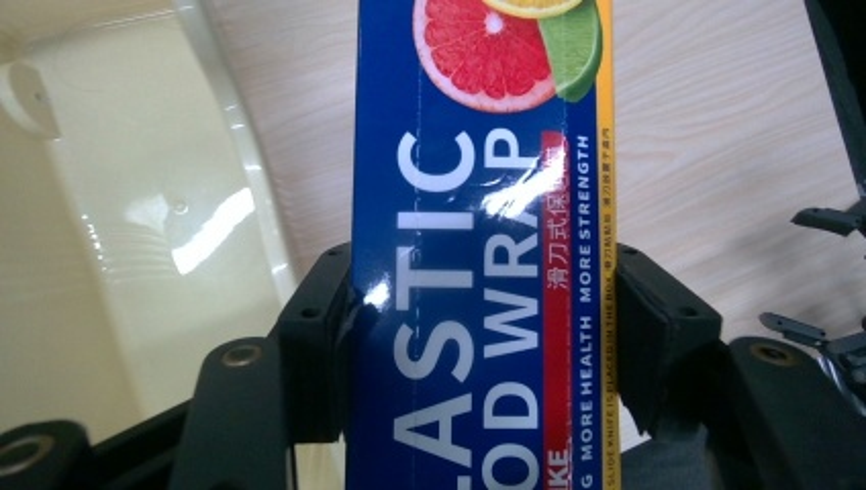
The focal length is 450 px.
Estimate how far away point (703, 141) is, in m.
0.416
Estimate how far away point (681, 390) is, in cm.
7.3
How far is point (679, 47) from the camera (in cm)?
41.0
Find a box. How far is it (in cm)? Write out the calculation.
Location: (485, 229)
Edges: (354, 244), (613, 244)
Size in pixels = 613 − 354 = 259 px
Physical size ≈ 5.1 cm
Depth = focal length × physical size ÷ size in pixels = 450 × 5.1 ÷ 259 = 8.9 cm
